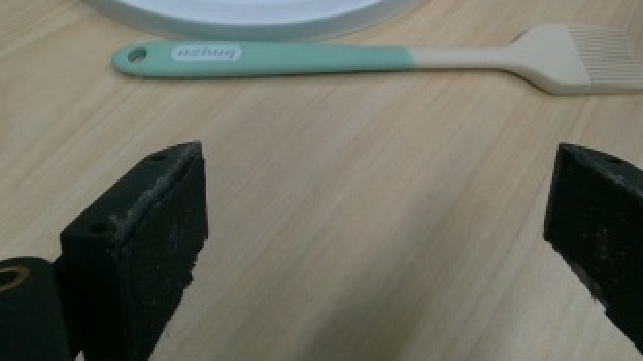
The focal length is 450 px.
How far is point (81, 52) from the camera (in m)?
0.165
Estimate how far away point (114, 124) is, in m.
0.152
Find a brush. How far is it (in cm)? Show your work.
Position in the image: (386, 56)
Edge pixels: (112, 58), (637, 58)
Size in the image = 637 - 112 = 525 px
Actual size ≈ 20.4 cm
Depth = focal length × actual size / size in the image = 450 × 20.4 / 525 = 17.5 cm
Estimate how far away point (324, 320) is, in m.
0.128
